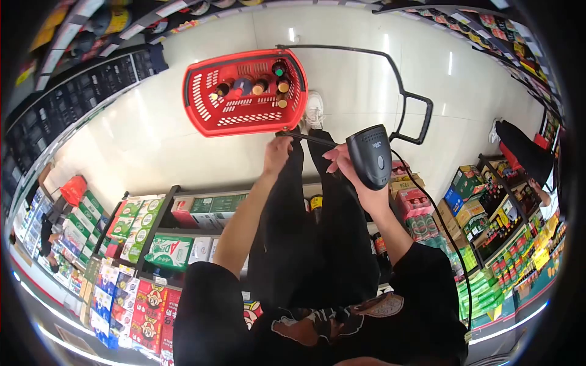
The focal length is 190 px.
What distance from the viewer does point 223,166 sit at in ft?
4.31

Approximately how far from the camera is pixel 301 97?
0.63 metres

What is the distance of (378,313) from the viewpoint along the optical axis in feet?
0.69

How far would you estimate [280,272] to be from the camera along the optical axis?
461 millimetres

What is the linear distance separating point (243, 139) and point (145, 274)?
5.533ft

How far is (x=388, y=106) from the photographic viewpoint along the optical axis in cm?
89.4

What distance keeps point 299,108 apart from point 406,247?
57.0 centimetres

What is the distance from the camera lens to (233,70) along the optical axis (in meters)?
0.80

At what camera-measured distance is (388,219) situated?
28.5 cm

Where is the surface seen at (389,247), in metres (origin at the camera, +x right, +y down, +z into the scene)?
(0.203, 0.137, 0.311)

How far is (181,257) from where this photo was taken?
2.758 ft

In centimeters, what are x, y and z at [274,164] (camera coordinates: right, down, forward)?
(-3.0, -3.4, 48.7)

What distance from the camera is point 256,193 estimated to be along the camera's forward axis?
0.45 meters

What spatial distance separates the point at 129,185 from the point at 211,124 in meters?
1.37

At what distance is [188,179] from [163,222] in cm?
38.9

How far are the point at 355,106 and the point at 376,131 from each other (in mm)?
812

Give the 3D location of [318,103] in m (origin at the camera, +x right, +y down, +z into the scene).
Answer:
(0.165, -0.378, 0.895)
